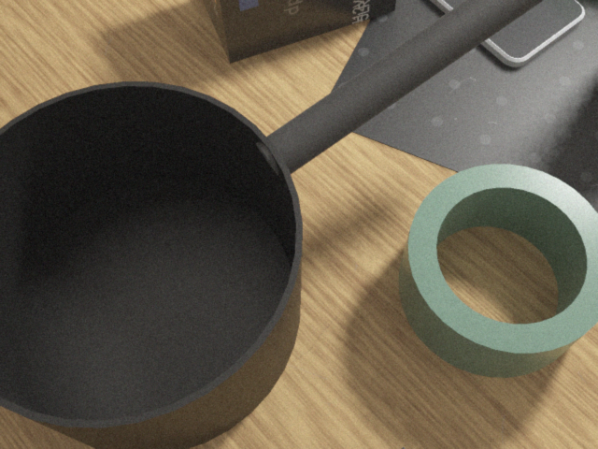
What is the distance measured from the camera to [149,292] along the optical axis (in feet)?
1.337

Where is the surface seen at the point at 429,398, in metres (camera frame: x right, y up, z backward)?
(0.069, -0.093, -0.382)

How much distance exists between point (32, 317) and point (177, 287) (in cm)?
8.2

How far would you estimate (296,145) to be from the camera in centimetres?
34.2

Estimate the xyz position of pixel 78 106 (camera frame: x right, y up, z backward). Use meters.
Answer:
(-0.112, 0.060, -0.364)

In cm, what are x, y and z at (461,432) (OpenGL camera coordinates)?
(8.5, -10.8, -37.4)

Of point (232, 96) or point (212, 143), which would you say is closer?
point (212, 143)

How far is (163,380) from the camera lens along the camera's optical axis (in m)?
0.385

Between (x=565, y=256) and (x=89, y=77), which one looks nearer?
(x=565, y=256)

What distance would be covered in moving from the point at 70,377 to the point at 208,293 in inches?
3.40

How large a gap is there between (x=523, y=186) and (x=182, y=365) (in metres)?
0.207

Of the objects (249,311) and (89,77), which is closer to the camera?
(249,311)

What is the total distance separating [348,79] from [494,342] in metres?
0.209

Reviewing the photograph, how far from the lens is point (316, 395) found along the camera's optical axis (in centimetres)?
38.4

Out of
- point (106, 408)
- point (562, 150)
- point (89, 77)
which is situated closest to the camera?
point (106, 408)

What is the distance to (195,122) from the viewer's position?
0.377m

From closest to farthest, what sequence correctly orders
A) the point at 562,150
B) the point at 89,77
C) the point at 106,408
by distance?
the point at 106,408 < the point at 562,150 < the point at 89,77

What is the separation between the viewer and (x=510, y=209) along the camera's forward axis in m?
0.403

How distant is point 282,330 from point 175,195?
0.474 ft

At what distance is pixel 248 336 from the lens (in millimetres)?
395

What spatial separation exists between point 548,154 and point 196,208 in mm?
220

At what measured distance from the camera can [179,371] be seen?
0.387m

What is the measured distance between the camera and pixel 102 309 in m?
0.404
